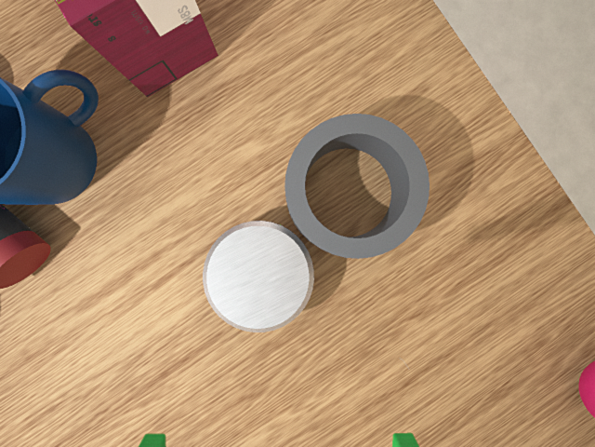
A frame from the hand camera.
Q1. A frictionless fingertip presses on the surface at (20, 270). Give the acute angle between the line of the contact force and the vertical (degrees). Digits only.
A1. 90

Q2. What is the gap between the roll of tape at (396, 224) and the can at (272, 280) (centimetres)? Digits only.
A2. 0.4

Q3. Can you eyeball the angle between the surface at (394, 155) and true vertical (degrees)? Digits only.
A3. 1

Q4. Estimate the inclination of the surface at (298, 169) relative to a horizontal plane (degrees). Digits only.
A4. 0

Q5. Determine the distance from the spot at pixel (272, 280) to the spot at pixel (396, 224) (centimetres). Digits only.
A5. 10.0

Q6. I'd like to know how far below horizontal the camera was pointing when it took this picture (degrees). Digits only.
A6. 89

